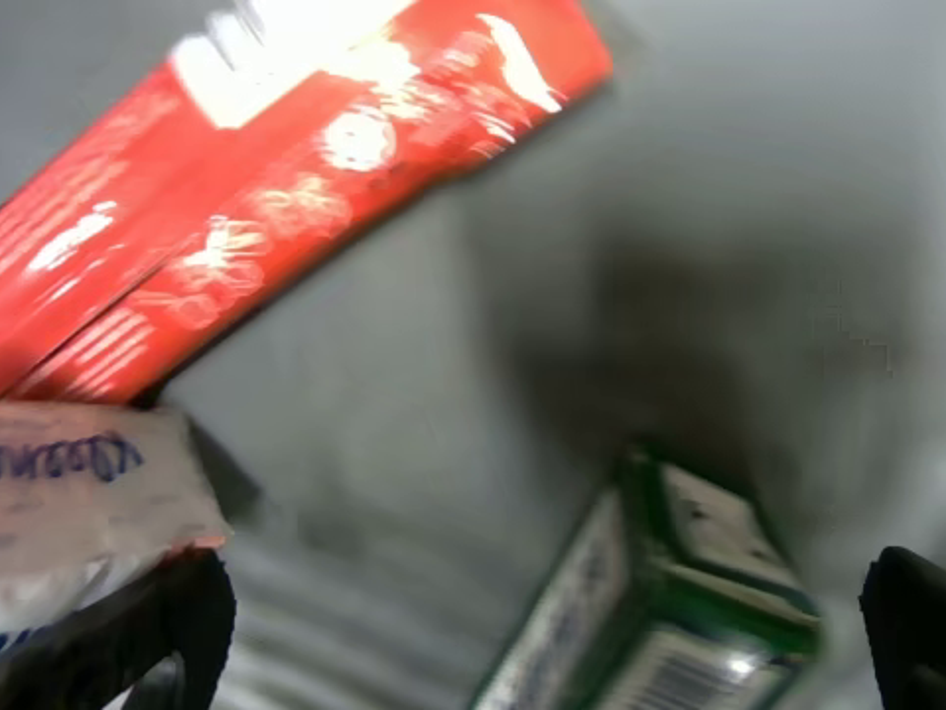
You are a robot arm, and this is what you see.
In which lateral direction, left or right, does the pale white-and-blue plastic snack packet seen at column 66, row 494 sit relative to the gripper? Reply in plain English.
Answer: To grasp the pale white-and-blue plastic snack packet seen at column 66, row 494, the jaws have to slide left.
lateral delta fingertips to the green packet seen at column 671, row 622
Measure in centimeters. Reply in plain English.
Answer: The arm's lateral step to align the jaws with the green packet seen at column 671, row 622 is 1.5cm to the right.
